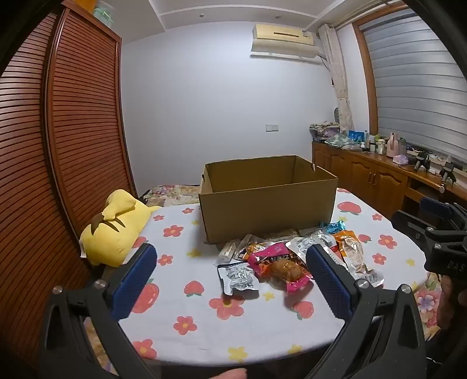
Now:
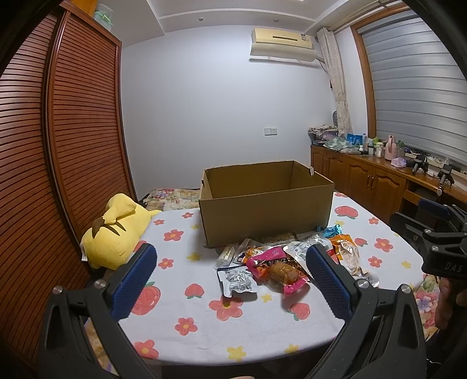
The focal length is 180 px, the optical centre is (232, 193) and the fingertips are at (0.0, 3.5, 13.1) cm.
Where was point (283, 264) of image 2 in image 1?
[286, 261]
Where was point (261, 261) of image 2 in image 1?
[263, 257]
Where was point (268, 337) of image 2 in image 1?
[271, 337]
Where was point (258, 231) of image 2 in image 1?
[260, 226]
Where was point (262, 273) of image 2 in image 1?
[264, 270]
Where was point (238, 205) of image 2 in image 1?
[239, 199]
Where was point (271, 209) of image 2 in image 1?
[273, 204]
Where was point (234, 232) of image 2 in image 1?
[235, 228]
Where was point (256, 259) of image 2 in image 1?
[258, 255]
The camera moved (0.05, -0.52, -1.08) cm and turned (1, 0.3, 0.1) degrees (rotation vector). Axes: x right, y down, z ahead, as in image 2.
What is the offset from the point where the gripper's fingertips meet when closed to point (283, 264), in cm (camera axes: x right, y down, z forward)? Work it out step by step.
Same point in image 1: (286, 261)
Lens distortion: small
Without the rotation = (286, 261) rotated by (-1, -0.3, -0.1) degrees = (285, 264)
Shift in x = 285 - 283 = 2 px, too small to triangulate
Depth by eye ≈ 28.2 cm
Right of the camera ≈ 8.8 cm
Down from the camera ≈ 12.1 cm
Offset = (right, down, depth) - fingertips = (8.8, 12.1, 28.2) - (0.0, 3.5, 13.1) = (8.8, 8.6, 15.1) cm
Between the fingers? no
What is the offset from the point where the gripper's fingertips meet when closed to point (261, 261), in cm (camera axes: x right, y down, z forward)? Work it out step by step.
Same point in image 1: (263, 257)
Lens distortion: small
Without the rotation = (263, 257) rotated by (-1, -0.3, -0.1) degrees = (262, 260)
Shift in x = 262 - 261 = 1 px, too small to triangulate
Depth by eye ≈ 30.6 cm
Right of the camera ≈ 5.2 cm
Down from the camera ≈ 12.2 cm
Offset = (right, down, depth) - fingertips = (5.2, 12.2, 30.6) - (0.0, 3.5, 13.1) = (5.2, 8.7, 17.5) cm
Between the fingers? no
